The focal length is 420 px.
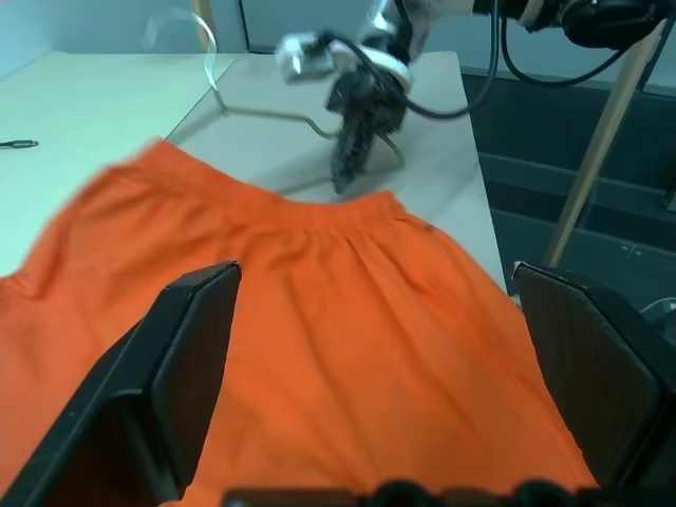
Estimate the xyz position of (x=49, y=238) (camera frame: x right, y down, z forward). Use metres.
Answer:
(-0.232, -0.014, 0.333)

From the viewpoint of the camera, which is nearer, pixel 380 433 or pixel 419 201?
pixel 380 433

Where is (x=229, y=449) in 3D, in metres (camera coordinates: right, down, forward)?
(-0.059, 0.108, 0.229)

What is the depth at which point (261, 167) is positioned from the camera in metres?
0.466

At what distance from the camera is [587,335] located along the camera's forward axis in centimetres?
7.5

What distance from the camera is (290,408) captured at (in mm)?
249

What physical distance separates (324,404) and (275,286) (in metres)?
0.097

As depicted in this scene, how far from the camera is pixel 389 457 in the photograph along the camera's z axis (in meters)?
0.227

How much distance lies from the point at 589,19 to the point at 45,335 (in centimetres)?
46.7

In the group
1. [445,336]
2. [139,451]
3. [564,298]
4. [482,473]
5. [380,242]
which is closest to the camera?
[139,451]

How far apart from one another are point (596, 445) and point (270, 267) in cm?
26.7

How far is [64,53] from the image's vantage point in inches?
31.70

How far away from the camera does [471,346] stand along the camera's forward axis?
260mm

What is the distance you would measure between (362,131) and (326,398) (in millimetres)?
242

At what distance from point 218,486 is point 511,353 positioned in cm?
18.2

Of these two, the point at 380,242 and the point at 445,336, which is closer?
the point at 445,336

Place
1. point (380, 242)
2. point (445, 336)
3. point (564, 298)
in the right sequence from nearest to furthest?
point (564, 298) → point (445, 336) → point (380, 242)

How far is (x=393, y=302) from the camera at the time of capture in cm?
29.4

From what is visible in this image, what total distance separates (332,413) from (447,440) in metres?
0.067

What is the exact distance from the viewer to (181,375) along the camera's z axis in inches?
2.65

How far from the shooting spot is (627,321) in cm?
7.0

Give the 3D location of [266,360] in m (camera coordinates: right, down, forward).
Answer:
(-0.045, 0.069, 0.271)

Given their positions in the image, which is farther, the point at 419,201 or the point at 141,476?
the point at 419,201
